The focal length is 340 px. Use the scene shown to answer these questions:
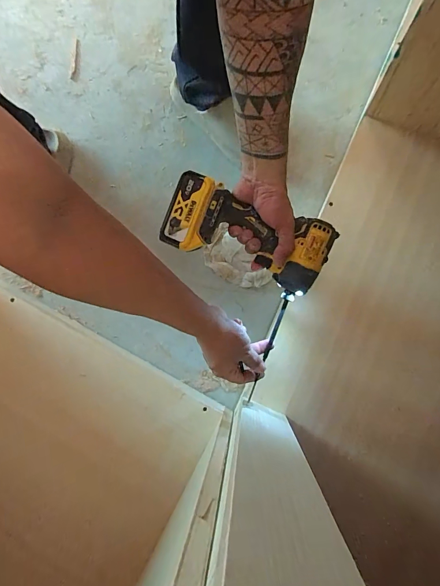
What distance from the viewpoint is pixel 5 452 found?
0.636 m

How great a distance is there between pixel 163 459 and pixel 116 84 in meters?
0.813

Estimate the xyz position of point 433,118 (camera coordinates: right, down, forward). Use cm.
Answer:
(38.7, -31.6, 61.2)

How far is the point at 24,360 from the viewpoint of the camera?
2.106ft

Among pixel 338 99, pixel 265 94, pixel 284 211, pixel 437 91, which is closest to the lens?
pixel 265 94

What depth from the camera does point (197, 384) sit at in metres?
0.679

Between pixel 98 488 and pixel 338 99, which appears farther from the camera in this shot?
pixel 338 99

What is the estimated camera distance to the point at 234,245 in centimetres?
70.0

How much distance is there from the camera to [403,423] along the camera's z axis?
0.582 m

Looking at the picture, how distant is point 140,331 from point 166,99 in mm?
521

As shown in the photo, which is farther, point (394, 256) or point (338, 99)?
point (338, 99)

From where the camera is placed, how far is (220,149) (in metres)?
0.722

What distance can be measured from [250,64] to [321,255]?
260 mm

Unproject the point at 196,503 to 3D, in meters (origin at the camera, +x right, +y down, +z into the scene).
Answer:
(-0.040, 0.347, 0.558)

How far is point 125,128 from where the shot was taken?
0.769 meters

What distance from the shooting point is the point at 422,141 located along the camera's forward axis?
641 mm

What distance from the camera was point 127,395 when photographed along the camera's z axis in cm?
62.4

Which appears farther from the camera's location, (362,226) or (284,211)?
(362,226)

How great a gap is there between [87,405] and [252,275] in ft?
1.327

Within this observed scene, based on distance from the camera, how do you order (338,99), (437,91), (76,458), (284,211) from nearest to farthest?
(284,211) → (437,91) → (76,458) → (338,99)

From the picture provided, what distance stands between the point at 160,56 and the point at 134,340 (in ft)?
2.147

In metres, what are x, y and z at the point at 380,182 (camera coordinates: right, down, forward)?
(0.302, -0.207, 0.635)

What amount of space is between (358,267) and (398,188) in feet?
0.562
